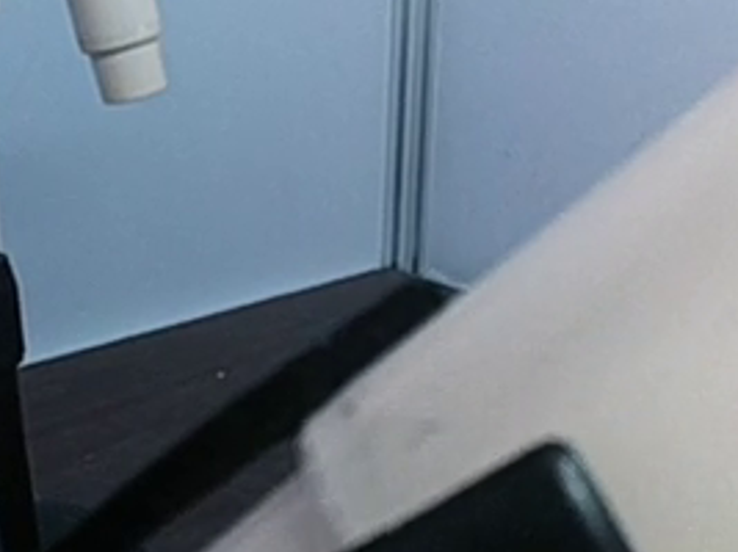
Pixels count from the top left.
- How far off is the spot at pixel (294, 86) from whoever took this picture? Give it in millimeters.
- 770 mm.
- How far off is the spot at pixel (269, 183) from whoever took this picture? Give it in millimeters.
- 773 mm.
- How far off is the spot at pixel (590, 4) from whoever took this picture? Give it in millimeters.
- 730 mm.
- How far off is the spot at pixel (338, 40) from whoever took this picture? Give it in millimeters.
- 794 mm.
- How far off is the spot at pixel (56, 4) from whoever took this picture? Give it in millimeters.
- 597 mm.
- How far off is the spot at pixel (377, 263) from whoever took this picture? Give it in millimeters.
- 889 mm.
